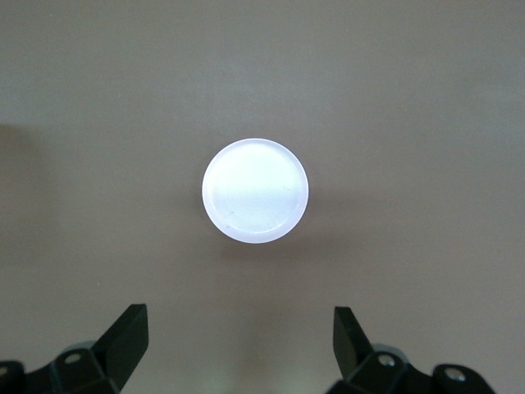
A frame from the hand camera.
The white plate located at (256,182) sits 0.40 m from the gripper's fingertips.
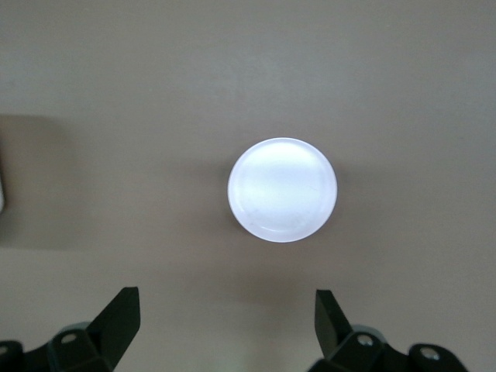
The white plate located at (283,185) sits 0.37 m from the gripper's fingertips.
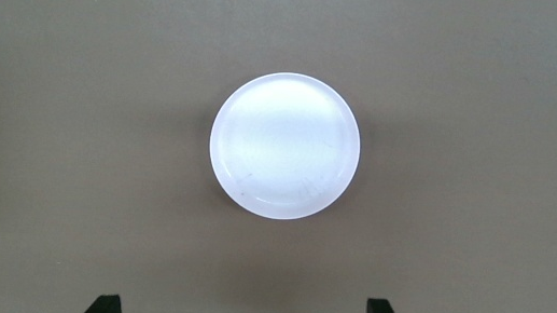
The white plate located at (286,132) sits 0.36 m from the gripper's fingertips.
